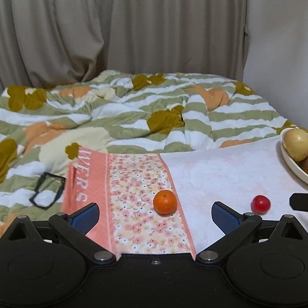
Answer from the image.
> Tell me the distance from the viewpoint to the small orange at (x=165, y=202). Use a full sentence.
The camera is separated from the small orange at (x=165, y=202) by 25.3 cm.
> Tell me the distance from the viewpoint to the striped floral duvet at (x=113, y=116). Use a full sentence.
The camera is separated from the striped floral duvet at (x=113, y=116) by 76.2 cm.
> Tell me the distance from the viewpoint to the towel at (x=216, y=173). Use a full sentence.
The camera is separated from the towel at (x=216, y=173) by 31.9 cm.
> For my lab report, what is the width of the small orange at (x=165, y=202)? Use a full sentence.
The physical width of the small orange at (x=165, y=202) comes out to 3.6 cm.
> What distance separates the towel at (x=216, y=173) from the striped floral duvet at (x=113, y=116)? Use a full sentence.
Measured in 3D, the distance from the towel at (x=216, y=173) to the striped floral duvet at (x=113, y=116) is 58.3 cm.
